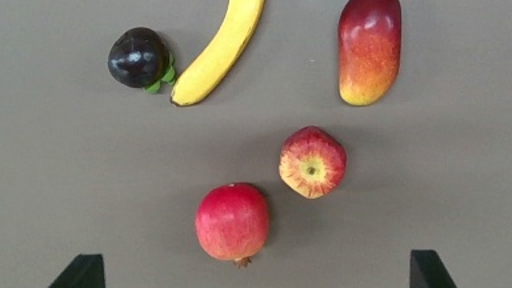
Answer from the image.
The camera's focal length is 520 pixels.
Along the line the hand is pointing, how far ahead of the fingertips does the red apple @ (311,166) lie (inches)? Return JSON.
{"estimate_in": 13.6}
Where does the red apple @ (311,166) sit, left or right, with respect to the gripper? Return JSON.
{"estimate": "right"}
